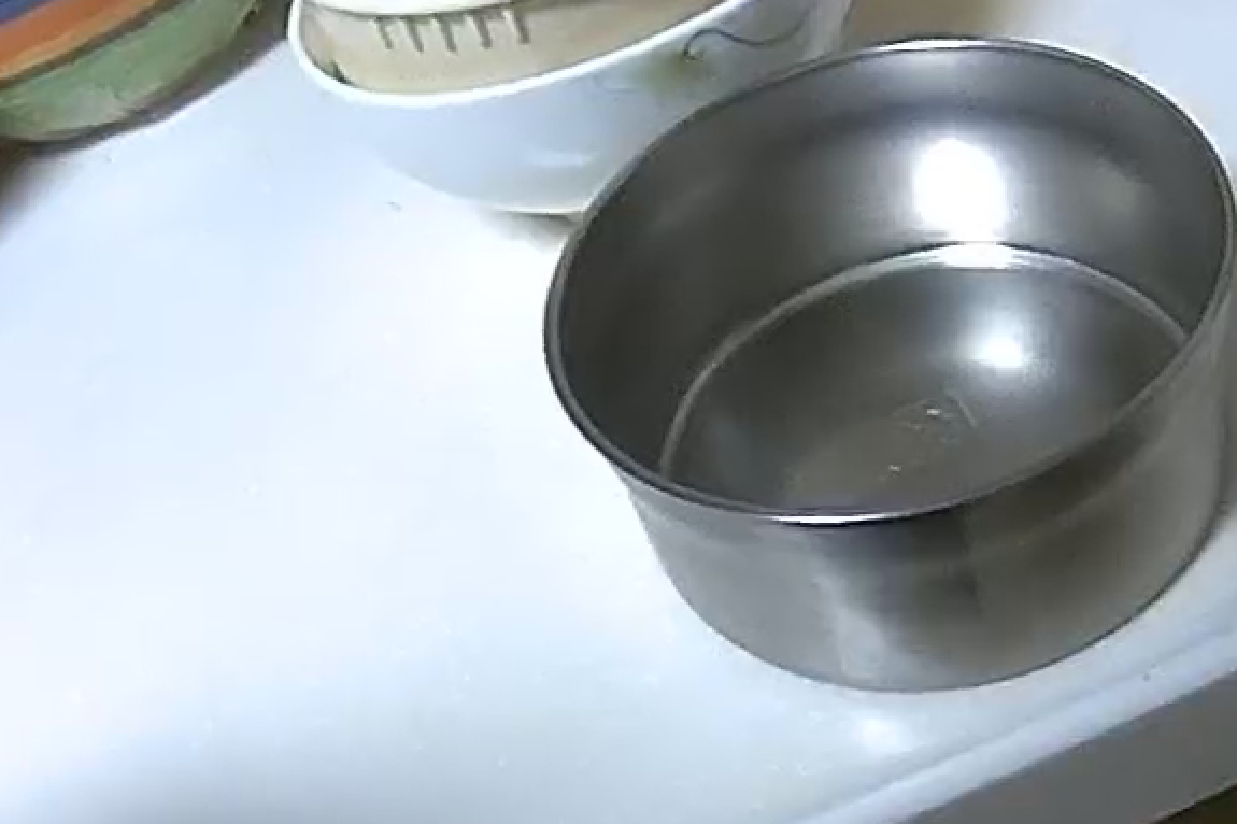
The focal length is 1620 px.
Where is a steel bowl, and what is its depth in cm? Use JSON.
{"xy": [885, 338], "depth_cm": 30.2}
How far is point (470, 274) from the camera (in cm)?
35.5
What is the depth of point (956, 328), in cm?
29.9
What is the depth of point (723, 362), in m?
0.31
